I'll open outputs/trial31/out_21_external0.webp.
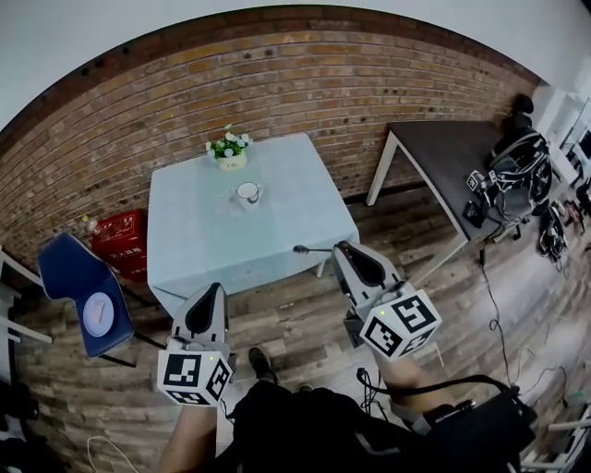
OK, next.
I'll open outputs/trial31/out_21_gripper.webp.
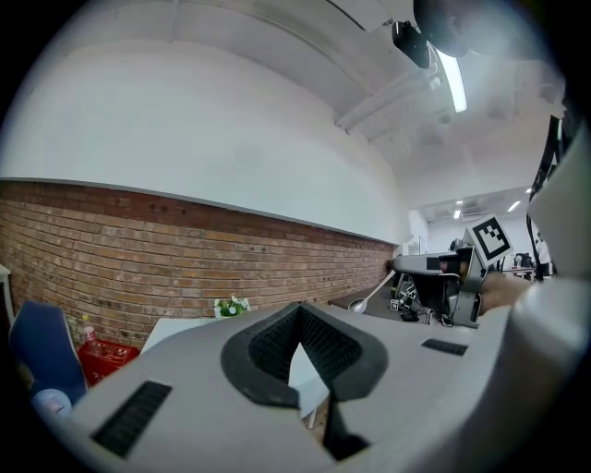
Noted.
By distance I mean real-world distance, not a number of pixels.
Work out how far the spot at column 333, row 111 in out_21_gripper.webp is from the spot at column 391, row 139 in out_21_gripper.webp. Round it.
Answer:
116 cm.
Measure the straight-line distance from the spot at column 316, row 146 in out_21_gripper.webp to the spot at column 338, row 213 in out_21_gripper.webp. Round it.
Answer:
65 cm.
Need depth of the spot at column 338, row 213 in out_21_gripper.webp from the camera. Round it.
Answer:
119 cm.
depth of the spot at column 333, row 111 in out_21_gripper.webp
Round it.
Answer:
141 cm.
